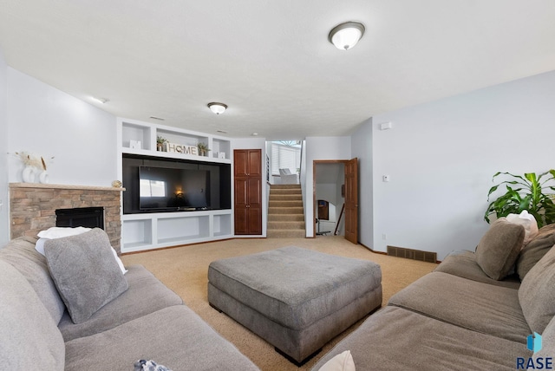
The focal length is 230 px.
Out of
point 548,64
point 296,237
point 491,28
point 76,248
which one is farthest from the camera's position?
point 296,237

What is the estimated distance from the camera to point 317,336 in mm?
1593

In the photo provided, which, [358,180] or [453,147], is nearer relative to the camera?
[453,147]

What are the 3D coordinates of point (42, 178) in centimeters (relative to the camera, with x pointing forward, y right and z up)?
(287, -287, 8)

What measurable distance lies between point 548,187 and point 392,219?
6.32 ft

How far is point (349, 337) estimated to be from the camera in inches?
43.1

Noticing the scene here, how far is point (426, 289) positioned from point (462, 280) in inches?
16.7

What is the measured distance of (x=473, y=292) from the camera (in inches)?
58.2

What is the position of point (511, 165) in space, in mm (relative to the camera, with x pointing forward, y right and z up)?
(3170, 3159, 275)

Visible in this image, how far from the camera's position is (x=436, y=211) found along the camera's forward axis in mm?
3730

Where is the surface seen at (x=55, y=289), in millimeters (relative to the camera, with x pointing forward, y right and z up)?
(1257, -1187, -555)

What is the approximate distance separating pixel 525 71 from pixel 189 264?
17.1 ft

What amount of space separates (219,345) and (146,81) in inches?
124

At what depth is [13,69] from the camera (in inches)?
105

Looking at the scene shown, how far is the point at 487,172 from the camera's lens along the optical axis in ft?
10.9

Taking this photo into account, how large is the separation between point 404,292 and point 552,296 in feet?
2.18

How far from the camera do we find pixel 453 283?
1618mm

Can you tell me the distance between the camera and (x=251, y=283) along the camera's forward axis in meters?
1.80

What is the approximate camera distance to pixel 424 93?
11.3 feet

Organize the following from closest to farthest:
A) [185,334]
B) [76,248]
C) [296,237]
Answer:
[185,334] < [76,248] < [296,237]

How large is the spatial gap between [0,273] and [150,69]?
2.53 m

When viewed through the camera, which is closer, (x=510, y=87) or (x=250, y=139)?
(x=510, y=87)

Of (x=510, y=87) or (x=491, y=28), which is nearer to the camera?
(x=491, y=28)
